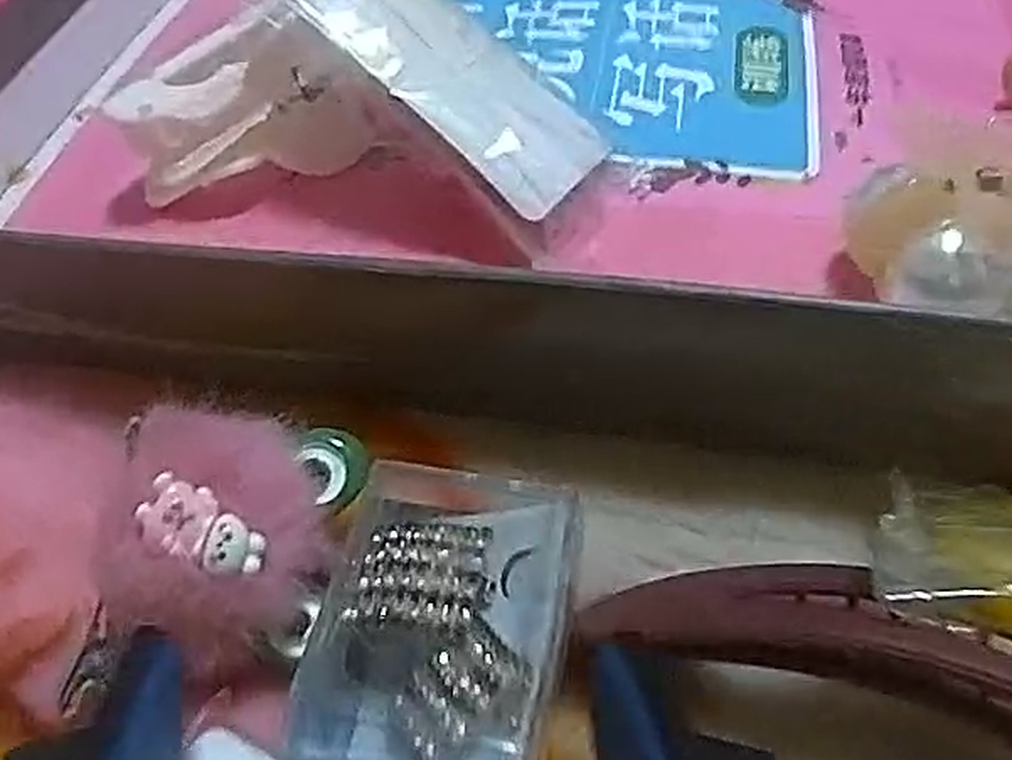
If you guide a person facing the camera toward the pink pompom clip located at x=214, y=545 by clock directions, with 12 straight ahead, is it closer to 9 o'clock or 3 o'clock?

3 o'clock

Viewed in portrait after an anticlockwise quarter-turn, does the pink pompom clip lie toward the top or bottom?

bottom

